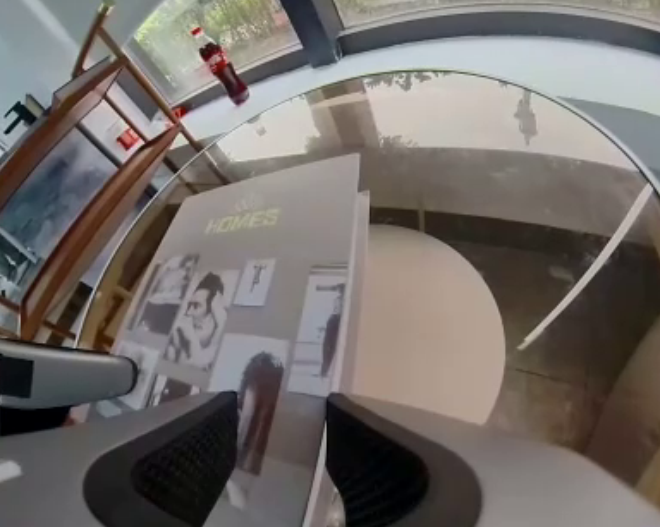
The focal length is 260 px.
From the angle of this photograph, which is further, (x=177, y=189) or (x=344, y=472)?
(x=177, y=189)

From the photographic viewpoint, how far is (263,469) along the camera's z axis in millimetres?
97

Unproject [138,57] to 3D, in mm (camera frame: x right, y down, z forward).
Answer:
(-800, -939, 772)

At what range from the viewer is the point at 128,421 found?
0.194ft

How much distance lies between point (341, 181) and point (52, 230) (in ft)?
4.064

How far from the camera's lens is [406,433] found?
0.231 feet

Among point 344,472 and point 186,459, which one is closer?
point 186,459

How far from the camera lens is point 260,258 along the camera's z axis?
0.475 ft

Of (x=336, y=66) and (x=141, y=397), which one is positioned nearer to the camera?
(x=141, y=397)

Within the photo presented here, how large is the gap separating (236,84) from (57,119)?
0.463 m

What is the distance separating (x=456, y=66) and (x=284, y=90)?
40.3 cm

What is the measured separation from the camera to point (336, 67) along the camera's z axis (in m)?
0.552

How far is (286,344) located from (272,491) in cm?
7.3

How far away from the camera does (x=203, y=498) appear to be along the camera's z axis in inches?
2.85

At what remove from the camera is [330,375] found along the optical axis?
11.7cm

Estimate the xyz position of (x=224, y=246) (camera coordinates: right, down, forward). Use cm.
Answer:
(-6.9, -1.1, 16.0)

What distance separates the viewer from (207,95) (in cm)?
81.8

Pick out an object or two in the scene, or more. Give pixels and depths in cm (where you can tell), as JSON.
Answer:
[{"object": "book", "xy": [248, 265], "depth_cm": 14.5}, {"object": "seat", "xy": [437, 308]}]
